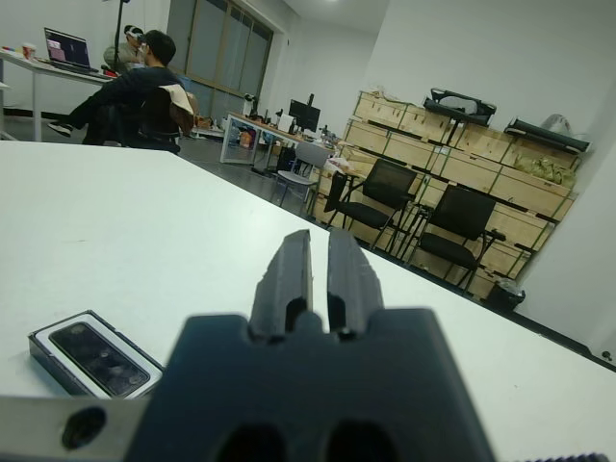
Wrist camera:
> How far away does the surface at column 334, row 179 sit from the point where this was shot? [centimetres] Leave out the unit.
242.3
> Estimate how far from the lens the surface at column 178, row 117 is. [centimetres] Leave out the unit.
211.7
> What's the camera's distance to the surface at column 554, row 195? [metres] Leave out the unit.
2.236
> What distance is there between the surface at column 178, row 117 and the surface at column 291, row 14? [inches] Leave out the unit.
159.6
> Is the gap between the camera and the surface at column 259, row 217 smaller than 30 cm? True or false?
False
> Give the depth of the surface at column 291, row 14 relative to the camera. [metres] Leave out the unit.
4.805
